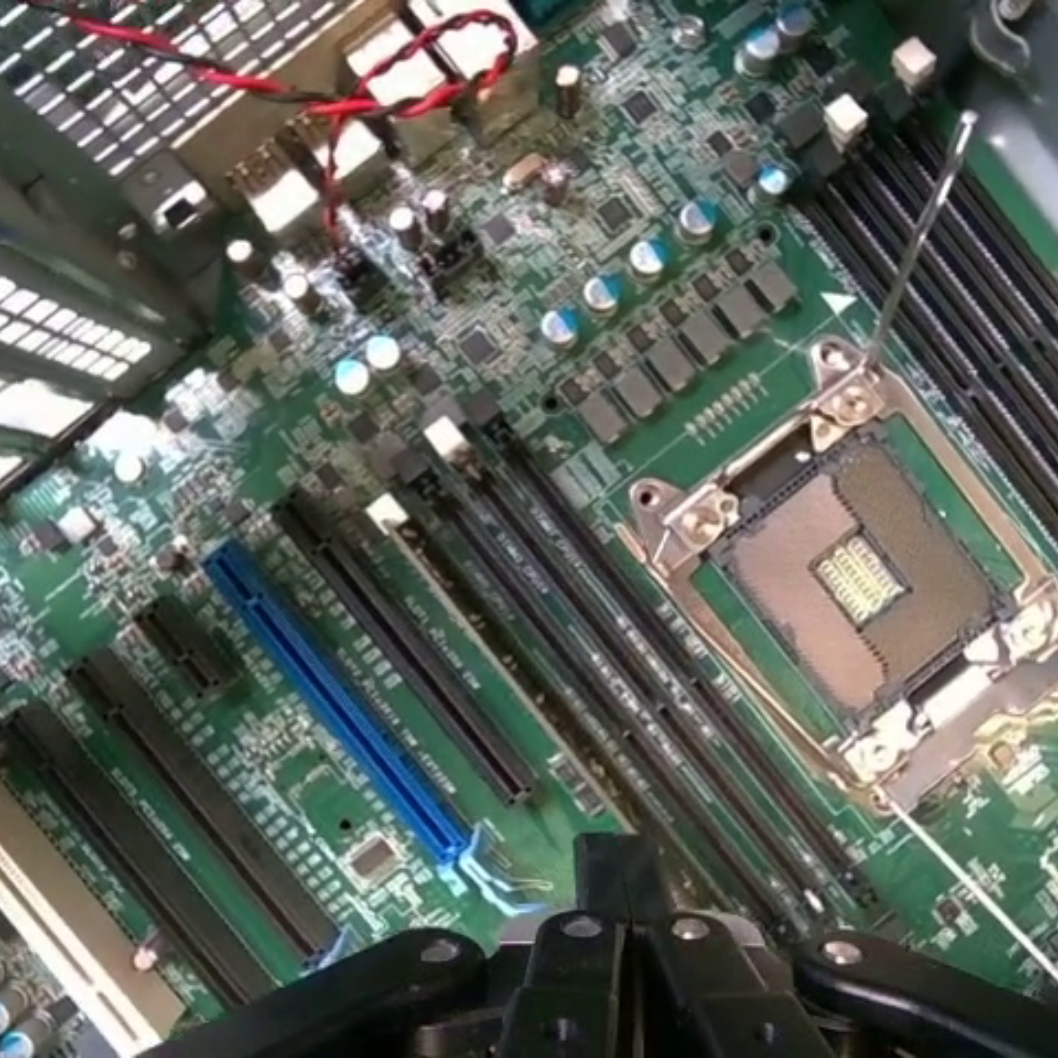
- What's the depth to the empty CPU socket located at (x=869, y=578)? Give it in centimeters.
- That's 21.2cm.
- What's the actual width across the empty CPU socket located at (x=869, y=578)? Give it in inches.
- Something like 2.6in.
